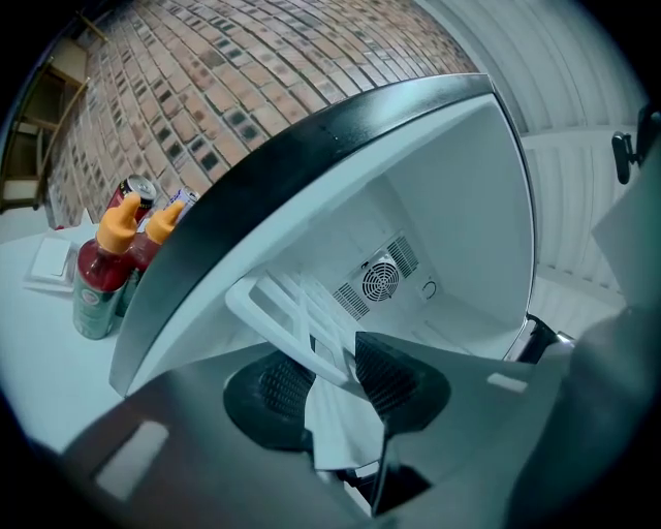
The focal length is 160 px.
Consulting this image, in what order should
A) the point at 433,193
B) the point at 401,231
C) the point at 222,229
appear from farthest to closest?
the point at 401,231
the point at 433,193
the point at 222,229

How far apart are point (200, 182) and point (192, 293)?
1.367 ft

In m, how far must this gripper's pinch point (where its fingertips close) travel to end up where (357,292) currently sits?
0.192

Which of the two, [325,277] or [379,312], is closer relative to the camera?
[325,277]

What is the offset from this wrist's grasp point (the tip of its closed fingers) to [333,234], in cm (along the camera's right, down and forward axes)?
(-0.7, -9.7, 15.3)

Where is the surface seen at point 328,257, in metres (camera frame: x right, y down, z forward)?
(-0.006, -0.003, 0.270)

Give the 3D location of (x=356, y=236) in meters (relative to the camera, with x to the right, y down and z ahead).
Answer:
(0.043, -0.042, 0.272)

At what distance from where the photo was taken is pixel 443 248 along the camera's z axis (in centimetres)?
26.4

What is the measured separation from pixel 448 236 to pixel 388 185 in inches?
5.56

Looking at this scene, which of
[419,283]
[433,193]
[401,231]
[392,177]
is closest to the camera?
[433,193]

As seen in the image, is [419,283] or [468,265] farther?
[419,283]

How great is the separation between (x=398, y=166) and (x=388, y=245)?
14.2 cm

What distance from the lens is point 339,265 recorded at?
27.7 cm

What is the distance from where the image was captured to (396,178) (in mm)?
247

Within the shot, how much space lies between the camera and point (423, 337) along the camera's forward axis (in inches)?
12.07

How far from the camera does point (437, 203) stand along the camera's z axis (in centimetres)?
21.1

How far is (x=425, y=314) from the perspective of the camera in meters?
0.342

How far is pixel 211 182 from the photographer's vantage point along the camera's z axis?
29.8cm

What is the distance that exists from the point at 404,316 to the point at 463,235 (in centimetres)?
22.5

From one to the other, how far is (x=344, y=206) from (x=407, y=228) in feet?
0.454

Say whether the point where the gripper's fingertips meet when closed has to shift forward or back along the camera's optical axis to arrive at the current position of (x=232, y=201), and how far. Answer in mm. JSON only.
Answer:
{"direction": "back", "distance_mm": 67}

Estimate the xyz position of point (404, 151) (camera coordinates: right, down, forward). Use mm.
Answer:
(38, -57, 68)

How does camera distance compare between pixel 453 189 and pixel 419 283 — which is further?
pixel 419 283

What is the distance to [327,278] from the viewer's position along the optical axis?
10.97 inches

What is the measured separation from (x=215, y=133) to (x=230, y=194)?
45.0 centimetres

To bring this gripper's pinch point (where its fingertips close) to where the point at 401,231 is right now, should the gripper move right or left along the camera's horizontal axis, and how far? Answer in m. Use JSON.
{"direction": "right", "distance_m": 0.128}

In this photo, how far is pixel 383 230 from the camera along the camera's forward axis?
28.2cm
